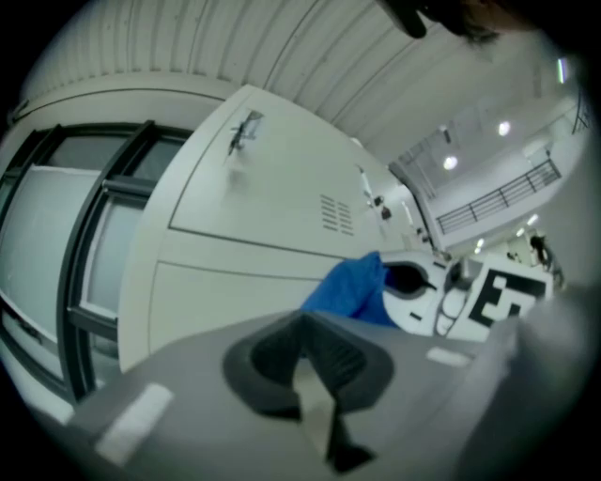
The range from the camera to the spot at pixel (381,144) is 1281 mm.
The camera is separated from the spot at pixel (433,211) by 4000 mm.
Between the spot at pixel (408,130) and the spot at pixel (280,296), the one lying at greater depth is the spot at pixel (408,130).
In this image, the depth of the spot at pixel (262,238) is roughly 147 mm.
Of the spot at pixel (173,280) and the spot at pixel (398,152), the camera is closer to the spot at pixel (173,280).
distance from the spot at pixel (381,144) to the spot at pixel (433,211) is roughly 4723 mm
